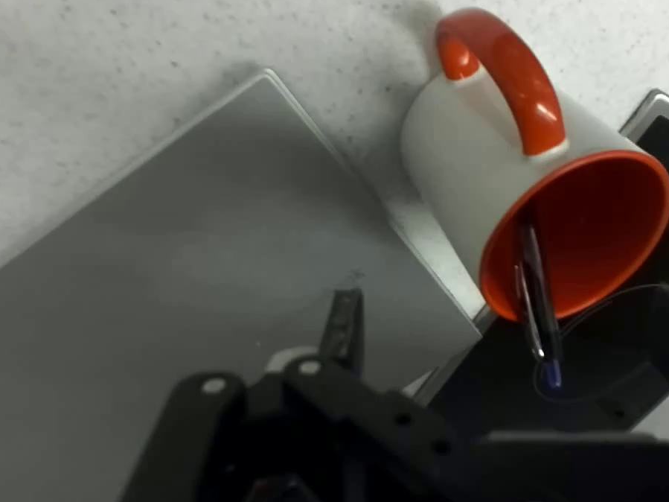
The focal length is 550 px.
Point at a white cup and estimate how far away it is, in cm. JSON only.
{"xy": [508, 153], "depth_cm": 19.8}
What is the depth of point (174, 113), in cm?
22.8
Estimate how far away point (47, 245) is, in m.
0.23
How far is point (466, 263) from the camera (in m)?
0.22
